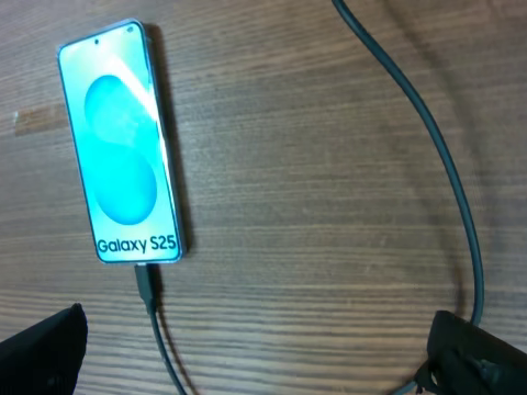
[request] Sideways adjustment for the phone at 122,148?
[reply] left by 8.5 cm
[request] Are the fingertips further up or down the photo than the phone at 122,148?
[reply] down
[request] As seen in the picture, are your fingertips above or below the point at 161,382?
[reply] above
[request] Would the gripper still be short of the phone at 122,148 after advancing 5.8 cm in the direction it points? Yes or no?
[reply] yes
